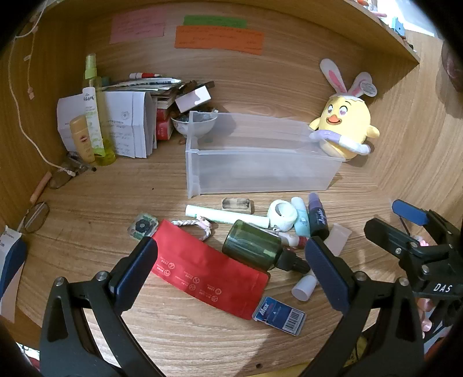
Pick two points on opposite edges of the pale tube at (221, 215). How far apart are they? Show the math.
Actual size ≈ 10.8 cm
Opposite edges: (185, 210), (269, 223)
Size in pixels = √((269 − 185)² + (223 − 210)²) = 85 px
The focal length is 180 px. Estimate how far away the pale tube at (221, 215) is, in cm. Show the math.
Depth = focal length × actual size ÷ size in pixels = 180 × 10.8 ÷ 85 = 22.9 cm
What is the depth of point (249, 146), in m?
0.397
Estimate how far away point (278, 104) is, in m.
0.440
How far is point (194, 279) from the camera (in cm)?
14.8
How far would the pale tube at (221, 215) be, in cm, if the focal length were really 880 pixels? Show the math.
Depth = focal length × actual size ÷ size in pixels = 880 × 10.8 ÷ 85 = 111.8 cm
